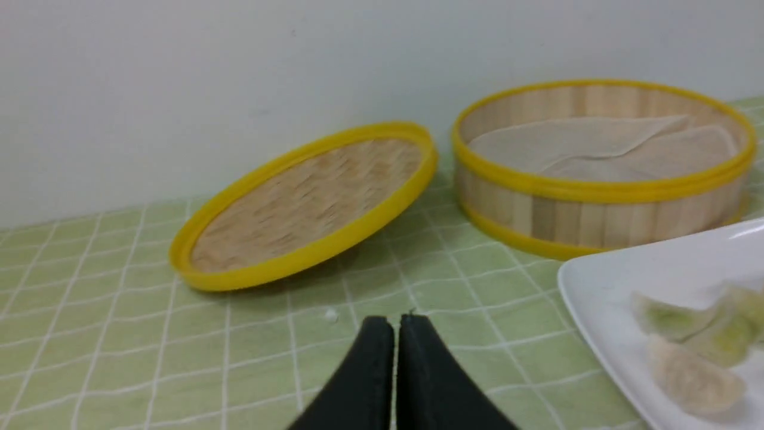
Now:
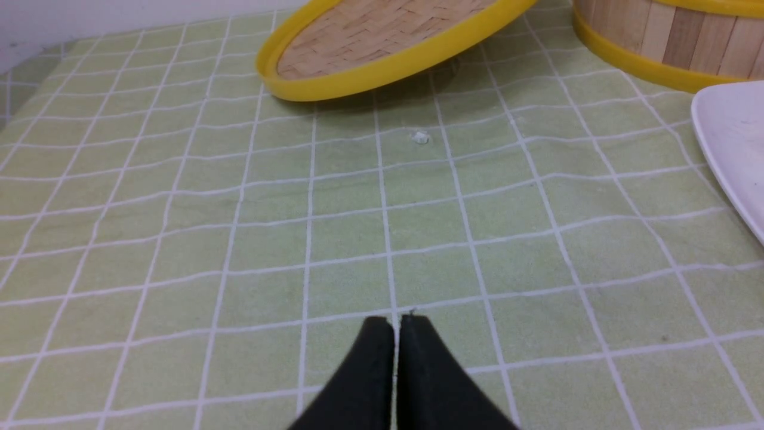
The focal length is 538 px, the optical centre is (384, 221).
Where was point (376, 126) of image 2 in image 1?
[288, 308]
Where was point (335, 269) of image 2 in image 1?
out of view
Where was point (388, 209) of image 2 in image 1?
[302, 394]
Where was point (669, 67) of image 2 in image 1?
[538, 240]
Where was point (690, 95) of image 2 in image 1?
[558, 265]
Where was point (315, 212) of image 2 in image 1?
[230, 404]
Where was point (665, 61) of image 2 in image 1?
[533, 235]
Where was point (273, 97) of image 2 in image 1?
[188, 286]
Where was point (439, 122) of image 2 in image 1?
[347, 299]
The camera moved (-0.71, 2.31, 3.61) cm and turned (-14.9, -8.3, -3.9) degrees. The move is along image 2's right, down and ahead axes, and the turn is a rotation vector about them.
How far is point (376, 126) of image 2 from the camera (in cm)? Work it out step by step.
In image 1: (288, 308)
Lens distortion: small
With the camera's turn undone = (288, 308) rotated by (14.9, 8.3, 3.9) degrees = (367, 163)
Shift in y = 163 − 126 = 37 px
Pixels from centre = 163 − 221 = -58 px
Depth = (focal length × move down − pixels from centre × move ahead) ÷ shift = (538 × 2.31 − (-58) × 3.61) ÷ 37 = (1242.78 − (-209.38)) ÷ 37 = 1452.16 ÷ 37 = 39.2 cm
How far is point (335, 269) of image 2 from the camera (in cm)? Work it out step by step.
In image 1: out of view, so can't triangulate
Estimated depth ≈ 30.4 cm
